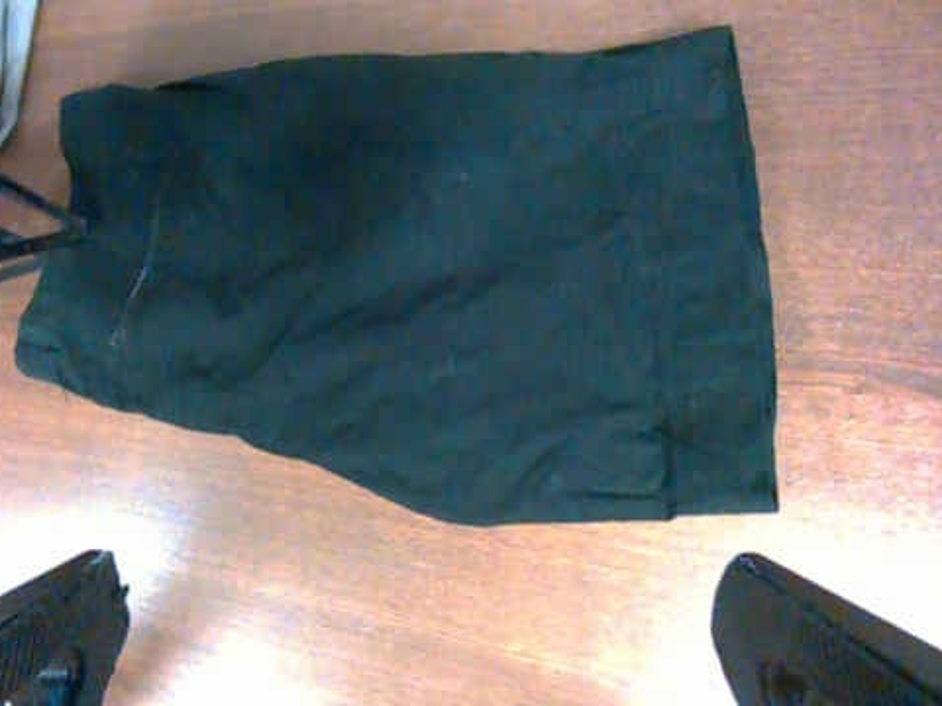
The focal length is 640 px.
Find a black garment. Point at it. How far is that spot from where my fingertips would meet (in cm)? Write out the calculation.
Where the fingertips would meet: pixel (418, 584), depth ≈ 9.5 cm
Black garment: pixel (415, 281), depth ≈ 43.6 cm
Forward = object depth - fingertip depth = 43.6 - 9.5 = 34.1 cm
Right of the fingertips ≈ -0.3 cm
Down from the fingertips ≈ -8.2 cm
Straight-line distance = sqrt(forward^2 + right^2 + down^2) = sqrt(34.1^2 + (-0.3)^2 + (-8.2)^2) = 35.1 cm
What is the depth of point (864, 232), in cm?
36.3
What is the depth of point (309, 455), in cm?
43.5
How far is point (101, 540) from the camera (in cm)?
48.3
